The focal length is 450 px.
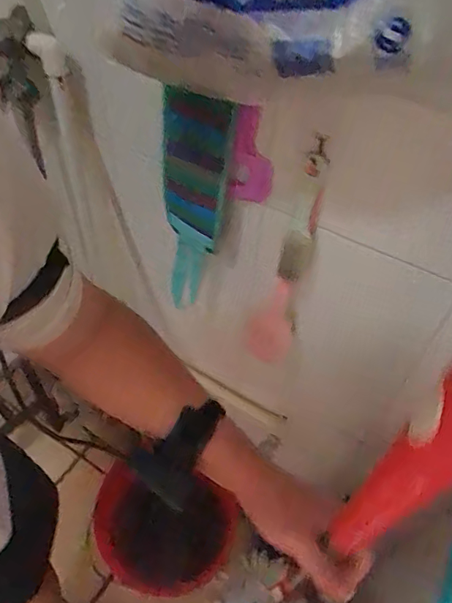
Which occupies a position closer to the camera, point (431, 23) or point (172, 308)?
point (431, 23)

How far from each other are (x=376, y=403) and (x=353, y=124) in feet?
1.48

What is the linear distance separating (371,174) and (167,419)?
32.7 cm

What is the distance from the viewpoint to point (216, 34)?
0.989 feet

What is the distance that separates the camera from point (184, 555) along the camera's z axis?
41.24 inches

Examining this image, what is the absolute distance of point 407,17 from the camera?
26.6cm

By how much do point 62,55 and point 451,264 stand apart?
1.754 ft

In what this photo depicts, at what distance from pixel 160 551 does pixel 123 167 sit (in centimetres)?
88.3

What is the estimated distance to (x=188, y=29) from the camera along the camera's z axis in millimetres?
308

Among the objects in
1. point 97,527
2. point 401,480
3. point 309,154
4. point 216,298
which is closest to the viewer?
point 401,480

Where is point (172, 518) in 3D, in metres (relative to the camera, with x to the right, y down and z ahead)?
(-0.129, 0.529, 1.099)

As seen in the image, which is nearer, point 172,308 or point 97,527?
point 172,308

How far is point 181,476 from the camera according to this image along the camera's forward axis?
3.756 feet

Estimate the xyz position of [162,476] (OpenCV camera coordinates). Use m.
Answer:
(-0.162, 0.448, 1.151)

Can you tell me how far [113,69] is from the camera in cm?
51.6

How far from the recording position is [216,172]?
0.55 m

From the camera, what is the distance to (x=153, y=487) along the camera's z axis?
1.14 meters

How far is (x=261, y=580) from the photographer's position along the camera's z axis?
1.07 metres

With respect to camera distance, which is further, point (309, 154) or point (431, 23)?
point (309, 154)

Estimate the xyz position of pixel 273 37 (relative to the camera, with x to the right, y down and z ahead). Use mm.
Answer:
(30, -167, 286)

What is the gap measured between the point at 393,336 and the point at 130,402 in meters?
0.37

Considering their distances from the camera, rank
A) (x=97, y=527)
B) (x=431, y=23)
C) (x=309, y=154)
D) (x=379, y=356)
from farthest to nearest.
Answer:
(x=97, y=527) → (x=379, y=356) → (x=309, y=154) → (x=431, y=23)

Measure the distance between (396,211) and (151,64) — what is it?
297mm
